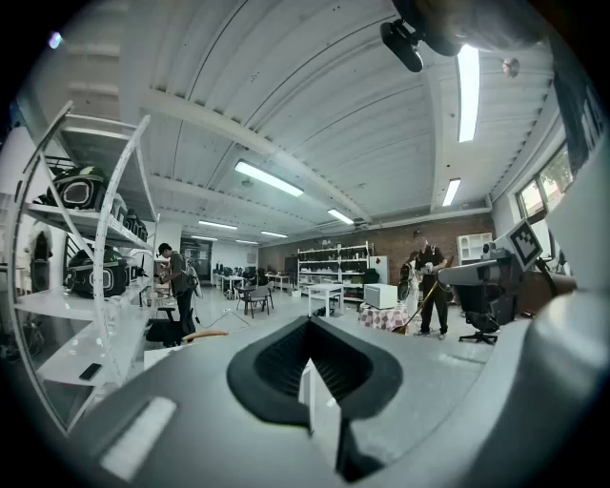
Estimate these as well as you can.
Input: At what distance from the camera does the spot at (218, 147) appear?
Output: 165 cm.
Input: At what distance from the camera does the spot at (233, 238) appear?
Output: 537 cm.
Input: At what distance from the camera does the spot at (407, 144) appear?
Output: 151 cm.
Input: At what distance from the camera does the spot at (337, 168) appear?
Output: 224 cm.
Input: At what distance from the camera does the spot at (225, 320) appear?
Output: 268 cm.
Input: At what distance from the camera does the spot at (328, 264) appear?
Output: 505 cm.
